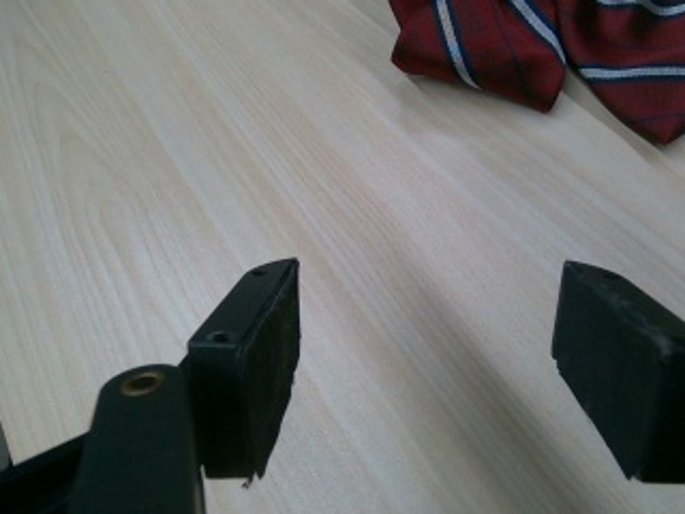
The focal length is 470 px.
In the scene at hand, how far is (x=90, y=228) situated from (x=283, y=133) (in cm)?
9.3

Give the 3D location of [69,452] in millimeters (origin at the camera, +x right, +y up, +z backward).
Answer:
(-37, -27, -67)

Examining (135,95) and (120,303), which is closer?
(120,303)

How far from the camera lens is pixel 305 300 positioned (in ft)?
0.562

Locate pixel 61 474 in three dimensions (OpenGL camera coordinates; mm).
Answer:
(-38, -29, -66)

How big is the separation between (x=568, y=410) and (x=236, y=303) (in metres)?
0.109

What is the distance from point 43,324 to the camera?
19.8cm

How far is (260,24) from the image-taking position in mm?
229

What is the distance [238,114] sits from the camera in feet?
0.695

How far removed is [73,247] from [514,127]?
0.189 m

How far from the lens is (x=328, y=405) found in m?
0.156

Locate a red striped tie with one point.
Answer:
[591, 50]

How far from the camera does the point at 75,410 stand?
18.0 cm

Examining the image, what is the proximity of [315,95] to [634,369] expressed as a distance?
0.563 ft

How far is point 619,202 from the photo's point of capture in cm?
15.3

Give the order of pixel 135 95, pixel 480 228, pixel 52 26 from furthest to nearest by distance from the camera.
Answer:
pixel 52 26 → pixel 135 95 → pixel 480 228

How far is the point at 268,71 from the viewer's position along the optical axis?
21.7 centimetres

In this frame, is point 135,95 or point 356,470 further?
point 135,95
